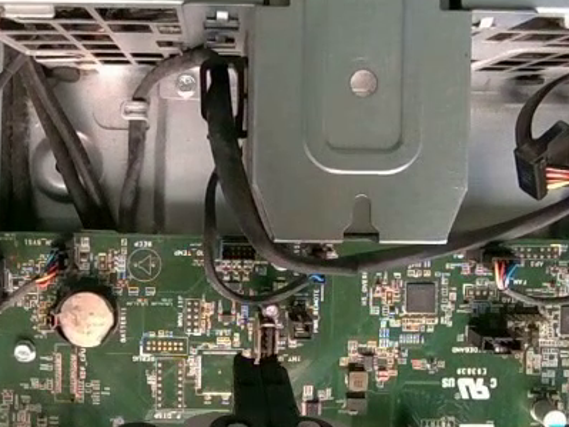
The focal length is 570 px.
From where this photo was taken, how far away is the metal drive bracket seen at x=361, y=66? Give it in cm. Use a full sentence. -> The metal drive bracket seen at x=361, y=66 appears at a camera distance of 13 cm.
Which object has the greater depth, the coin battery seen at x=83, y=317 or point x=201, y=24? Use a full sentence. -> Between the coin battery seen at x=83, y=317 and point x=201, y=24, the greater distance from the camera belongs to the coin battery seen at x=83, y=317.
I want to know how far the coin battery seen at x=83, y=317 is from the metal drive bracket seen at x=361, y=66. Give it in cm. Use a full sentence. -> The direct distance between the coin battery seen at x=83, y=317 and the metal drive bracket seen at x=361, y=66 works out to 14 cm.
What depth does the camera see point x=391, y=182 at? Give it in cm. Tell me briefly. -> The camera sees point x=391, y=182 at a depth of 13 cm.
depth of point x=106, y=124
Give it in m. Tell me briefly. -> The camera sees point x=106, y=124 at a depth of 0.22 m.
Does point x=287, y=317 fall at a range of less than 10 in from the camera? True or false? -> true
